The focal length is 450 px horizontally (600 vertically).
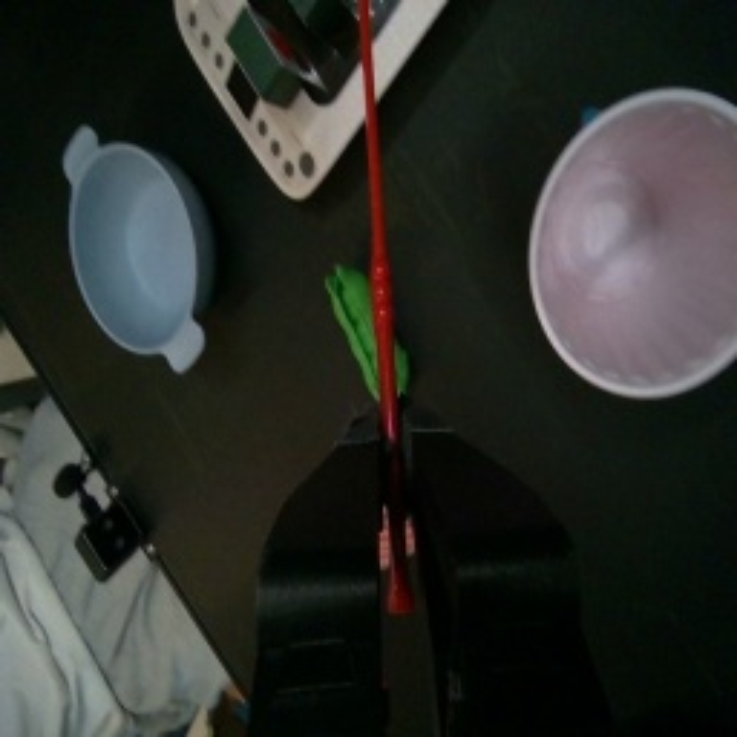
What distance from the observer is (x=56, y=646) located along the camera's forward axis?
0.63 meters

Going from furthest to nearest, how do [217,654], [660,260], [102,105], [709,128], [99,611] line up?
[99,611]
[217,654]
[102,105]
[660,260]
[709,128]

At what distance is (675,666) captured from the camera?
336 millimetres

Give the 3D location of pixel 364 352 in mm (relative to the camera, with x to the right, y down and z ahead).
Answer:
(-5, -8, 337)

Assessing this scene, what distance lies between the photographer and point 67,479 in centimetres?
46.4

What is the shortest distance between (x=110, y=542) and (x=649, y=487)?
1.542 ft

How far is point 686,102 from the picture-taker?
0.564 feet

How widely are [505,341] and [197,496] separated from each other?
309 mm

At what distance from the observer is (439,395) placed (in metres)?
0.35

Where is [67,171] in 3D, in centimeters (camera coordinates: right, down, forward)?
(-24.6, -11.9, 36.3)

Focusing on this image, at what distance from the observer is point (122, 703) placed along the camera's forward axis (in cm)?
67.7

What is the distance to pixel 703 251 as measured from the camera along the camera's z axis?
0.24 m

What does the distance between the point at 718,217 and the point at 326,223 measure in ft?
0.81

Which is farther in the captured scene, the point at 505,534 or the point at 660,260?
the point at 660,260

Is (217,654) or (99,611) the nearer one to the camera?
(217,654)

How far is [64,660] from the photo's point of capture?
63.0cm

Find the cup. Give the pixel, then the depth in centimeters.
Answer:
(640,237), 28.5 centimeters

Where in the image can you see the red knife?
(375,246)

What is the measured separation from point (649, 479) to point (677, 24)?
22.0 centimetres
